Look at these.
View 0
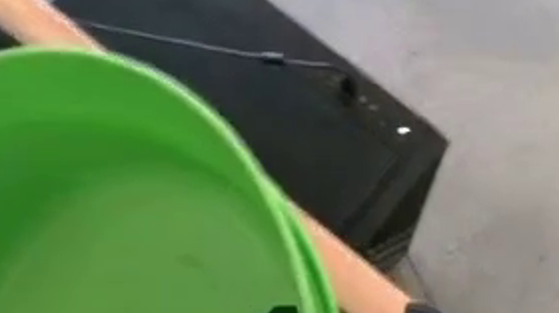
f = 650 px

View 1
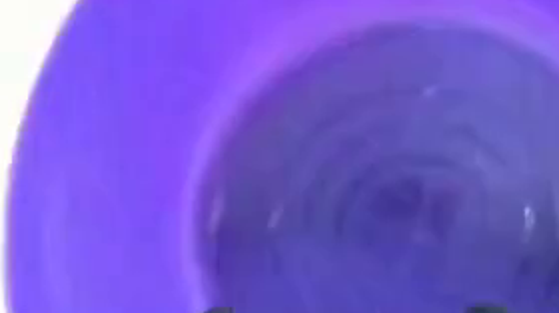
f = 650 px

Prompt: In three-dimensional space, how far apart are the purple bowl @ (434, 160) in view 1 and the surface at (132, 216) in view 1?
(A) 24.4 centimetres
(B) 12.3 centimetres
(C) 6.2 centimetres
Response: C

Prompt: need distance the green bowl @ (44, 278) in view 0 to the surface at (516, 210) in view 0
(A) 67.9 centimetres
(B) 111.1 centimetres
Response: B

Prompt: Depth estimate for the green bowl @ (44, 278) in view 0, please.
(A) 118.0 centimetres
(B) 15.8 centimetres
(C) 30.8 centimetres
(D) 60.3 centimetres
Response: B

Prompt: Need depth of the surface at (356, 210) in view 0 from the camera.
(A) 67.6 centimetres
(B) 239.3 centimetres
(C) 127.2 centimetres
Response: A

